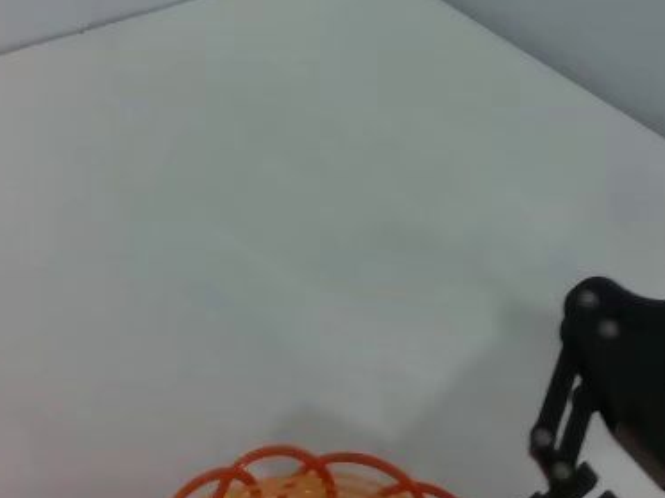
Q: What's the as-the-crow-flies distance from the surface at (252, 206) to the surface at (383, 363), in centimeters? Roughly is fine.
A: About 11 cm
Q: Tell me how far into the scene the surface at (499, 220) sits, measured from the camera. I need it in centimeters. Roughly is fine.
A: About 67 cm
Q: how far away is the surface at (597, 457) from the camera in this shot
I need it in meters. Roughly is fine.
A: About 0.53 m
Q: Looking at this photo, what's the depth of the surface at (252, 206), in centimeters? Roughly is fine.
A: About 57 cm
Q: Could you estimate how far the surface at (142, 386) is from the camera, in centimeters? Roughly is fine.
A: About 44 cm
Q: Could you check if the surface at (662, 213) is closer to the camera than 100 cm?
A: Yes
